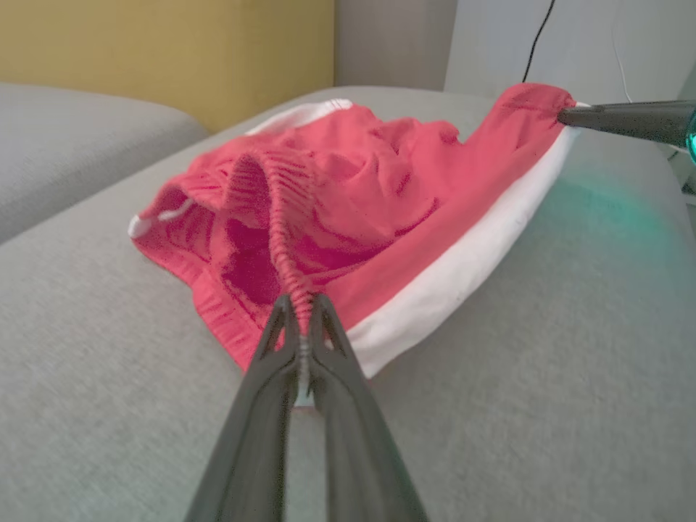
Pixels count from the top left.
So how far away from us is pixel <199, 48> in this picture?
Pixel <199, 48> is at a depth of 590 mm.
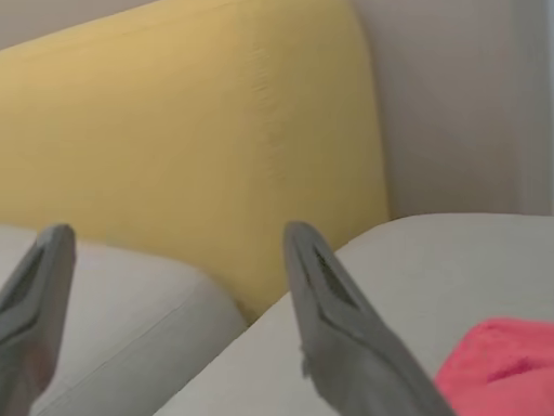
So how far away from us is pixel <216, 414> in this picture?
Pixel <216, 414> is at a depth of 373 mm.
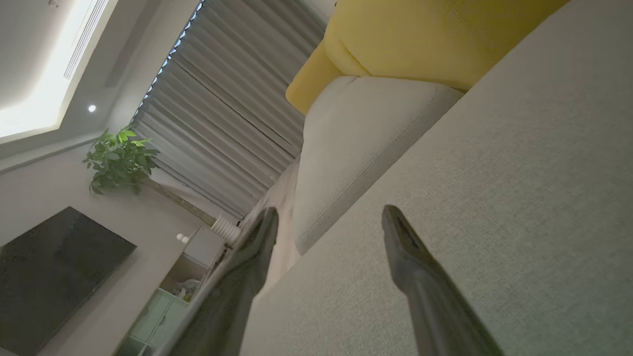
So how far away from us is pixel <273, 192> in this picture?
Pixel <273, 192> is at a depth of 3390 mm.
